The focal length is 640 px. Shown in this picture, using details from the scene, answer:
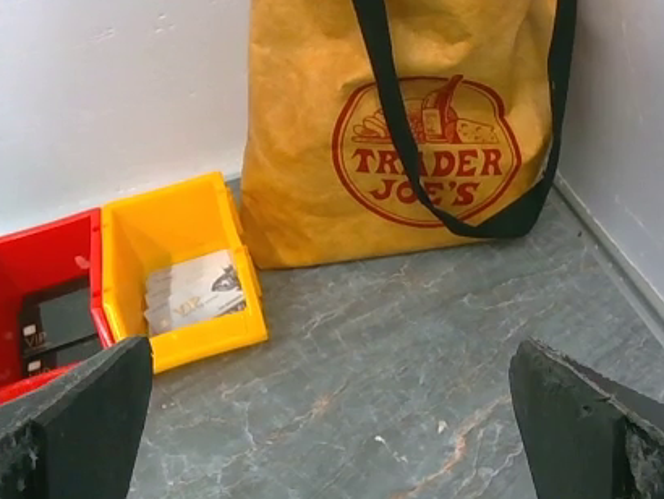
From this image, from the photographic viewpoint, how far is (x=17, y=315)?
605mm

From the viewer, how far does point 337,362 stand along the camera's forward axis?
1.738 ft

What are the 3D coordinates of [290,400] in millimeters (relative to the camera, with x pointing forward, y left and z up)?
(509, 33, -123)

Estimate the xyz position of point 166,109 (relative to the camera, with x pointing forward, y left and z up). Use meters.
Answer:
(0.713, 0.184, 0.155)

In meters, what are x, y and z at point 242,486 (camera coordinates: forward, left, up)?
(0.462, 0.067, -0.176)

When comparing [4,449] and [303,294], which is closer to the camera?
[4,449]

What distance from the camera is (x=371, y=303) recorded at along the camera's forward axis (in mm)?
570

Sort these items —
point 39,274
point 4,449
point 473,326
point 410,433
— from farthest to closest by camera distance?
point 39,274 → point 473,326 → point 410,433 → point 4,449

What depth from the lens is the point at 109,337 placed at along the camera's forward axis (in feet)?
1.69

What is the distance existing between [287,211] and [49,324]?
0.834 ft

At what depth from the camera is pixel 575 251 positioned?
57.1cm

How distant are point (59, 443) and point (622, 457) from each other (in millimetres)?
87

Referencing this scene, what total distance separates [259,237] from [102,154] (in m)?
0.24

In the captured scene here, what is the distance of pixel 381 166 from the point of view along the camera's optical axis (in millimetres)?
531

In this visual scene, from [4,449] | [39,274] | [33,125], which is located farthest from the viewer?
[33,125]

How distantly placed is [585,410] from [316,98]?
17.14 inches

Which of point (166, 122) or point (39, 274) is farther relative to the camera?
point (166, 122)

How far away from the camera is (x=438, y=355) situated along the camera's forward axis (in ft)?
1.70

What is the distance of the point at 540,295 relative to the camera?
543 mm

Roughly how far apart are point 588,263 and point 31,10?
1.887ft

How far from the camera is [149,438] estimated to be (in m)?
0.51

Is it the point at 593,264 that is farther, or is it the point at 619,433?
the point at 593,264

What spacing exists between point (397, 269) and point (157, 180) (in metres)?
0.34
